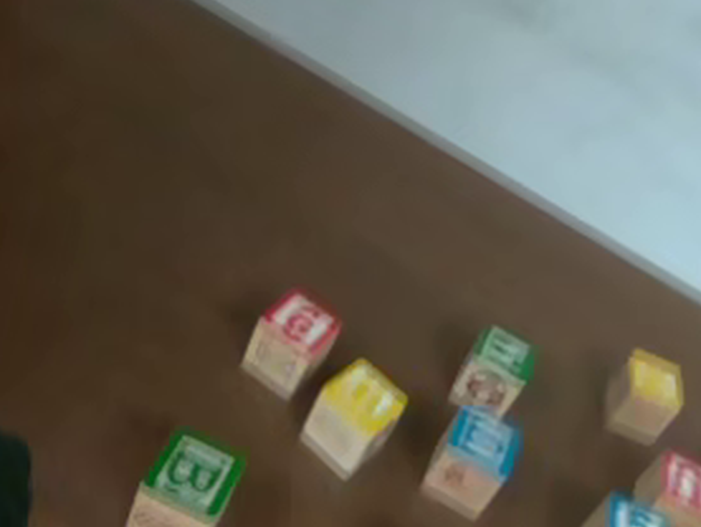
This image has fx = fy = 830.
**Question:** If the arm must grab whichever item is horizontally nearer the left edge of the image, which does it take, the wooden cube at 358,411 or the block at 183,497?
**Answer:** The block.

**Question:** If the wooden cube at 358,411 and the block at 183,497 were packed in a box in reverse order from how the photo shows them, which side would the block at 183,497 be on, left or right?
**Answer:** Right.

